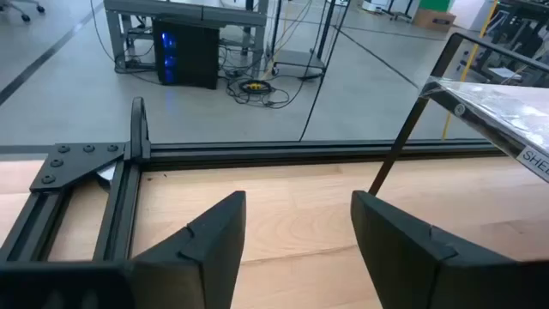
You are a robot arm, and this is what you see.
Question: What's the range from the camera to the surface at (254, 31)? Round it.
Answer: 256 cm

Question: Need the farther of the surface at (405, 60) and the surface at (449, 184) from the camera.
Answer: The surface at (405, 60)

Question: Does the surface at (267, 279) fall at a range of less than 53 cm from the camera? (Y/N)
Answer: Y

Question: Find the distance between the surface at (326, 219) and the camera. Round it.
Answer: 28 cm

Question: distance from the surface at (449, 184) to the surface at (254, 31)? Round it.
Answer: 254 cm

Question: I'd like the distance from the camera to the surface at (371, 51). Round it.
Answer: 380 cm

